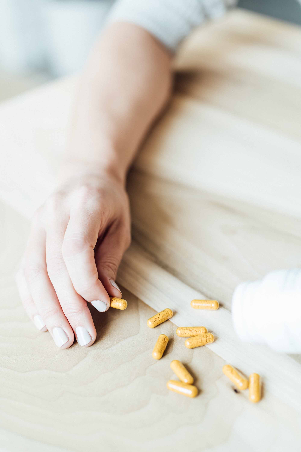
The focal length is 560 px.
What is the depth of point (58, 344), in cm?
37.6
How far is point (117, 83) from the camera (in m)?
0.552
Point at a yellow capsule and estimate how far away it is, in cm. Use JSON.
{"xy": [191, 331], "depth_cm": 37.4}
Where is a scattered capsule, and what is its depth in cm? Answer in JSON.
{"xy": [182, 388], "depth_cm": 34.2}
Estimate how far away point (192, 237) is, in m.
0.446
